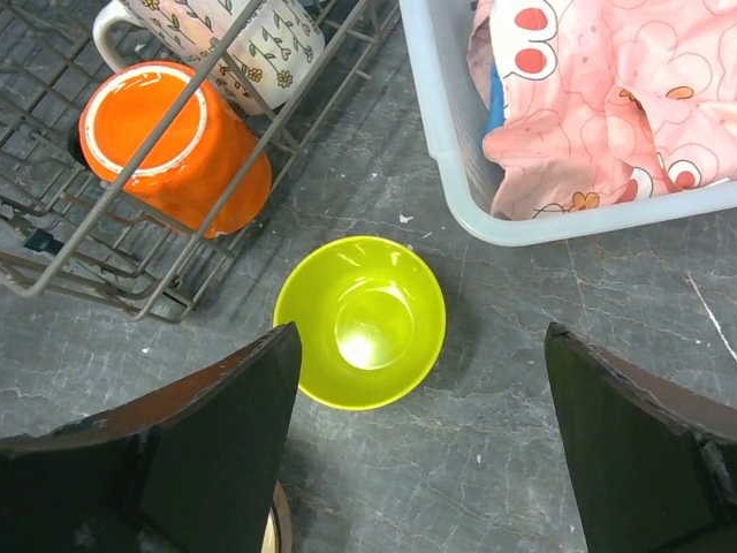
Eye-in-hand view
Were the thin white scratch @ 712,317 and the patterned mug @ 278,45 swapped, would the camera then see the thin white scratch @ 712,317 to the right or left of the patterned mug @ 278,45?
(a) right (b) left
b
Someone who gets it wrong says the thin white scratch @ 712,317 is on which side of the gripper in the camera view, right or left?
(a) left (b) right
a
